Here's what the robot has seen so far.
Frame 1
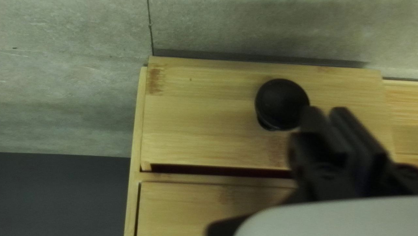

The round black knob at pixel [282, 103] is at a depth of twenty-one centimetres.
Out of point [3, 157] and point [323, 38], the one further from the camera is point [3, 157].
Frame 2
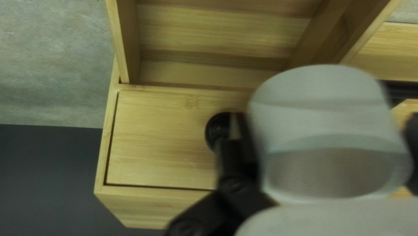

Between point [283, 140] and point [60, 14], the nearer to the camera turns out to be point [283, 140].
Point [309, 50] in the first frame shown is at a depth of twenty-three centimetres.
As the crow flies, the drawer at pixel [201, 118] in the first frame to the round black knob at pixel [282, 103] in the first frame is five centimetres.
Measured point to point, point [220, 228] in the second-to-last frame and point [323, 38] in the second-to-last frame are sixteen centimetres apart.
